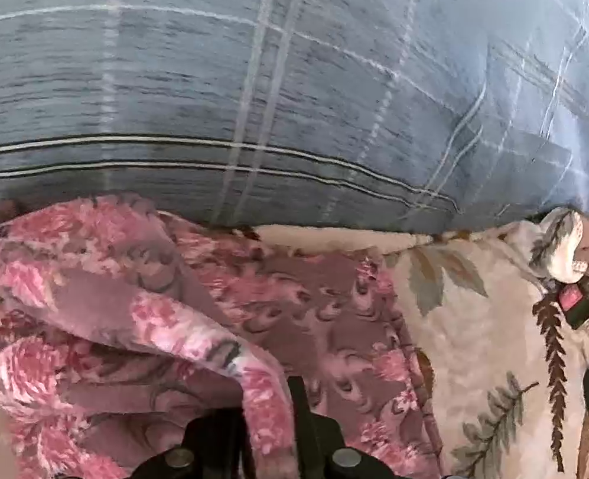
From this vantage point, how far off is the spot at pixel (447, 131)?
9.7 inches.

For the log: distance between the spot at pixel (488, 126) and the large blue plaid pillow at (220, 67)?
8.3 inches.

Camera-to-large blue plaid pillow at (220, 67) range?
6.8 inches.

